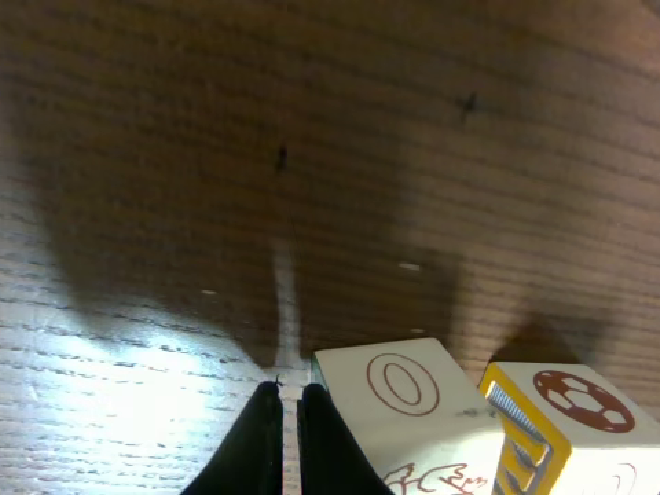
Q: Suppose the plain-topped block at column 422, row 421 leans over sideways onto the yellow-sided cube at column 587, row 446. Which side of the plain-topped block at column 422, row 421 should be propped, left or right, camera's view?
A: right
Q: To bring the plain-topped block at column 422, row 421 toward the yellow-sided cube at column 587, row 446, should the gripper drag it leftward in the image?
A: no
